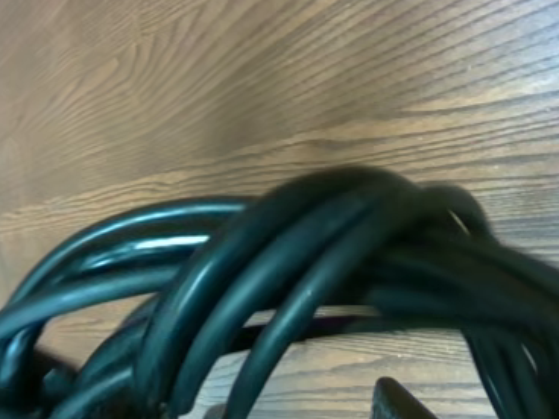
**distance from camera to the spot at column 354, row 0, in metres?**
Estimated at 0.31 m.

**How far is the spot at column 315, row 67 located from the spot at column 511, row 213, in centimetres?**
Roughly 16 cm.

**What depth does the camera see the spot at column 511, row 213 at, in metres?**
Maybe 0.27 m.

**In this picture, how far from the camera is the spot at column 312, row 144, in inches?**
The camera is 14 in from the spot at column 312, row 144.

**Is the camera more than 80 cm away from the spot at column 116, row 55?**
no

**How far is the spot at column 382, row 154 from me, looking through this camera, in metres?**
I'd say 0.32 m.

